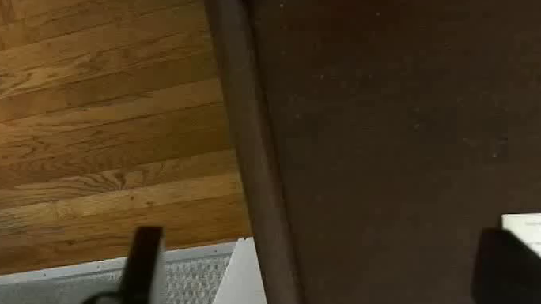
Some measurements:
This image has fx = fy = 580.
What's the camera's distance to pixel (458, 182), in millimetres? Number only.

538

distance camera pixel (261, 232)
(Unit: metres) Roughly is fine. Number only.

0.55

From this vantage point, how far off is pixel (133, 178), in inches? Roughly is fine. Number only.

52

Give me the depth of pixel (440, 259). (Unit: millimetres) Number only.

561

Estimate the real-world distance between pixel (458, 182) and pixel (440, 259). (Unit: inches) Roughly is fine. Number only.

3

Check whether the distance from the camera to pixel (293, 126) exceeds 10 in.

Yes

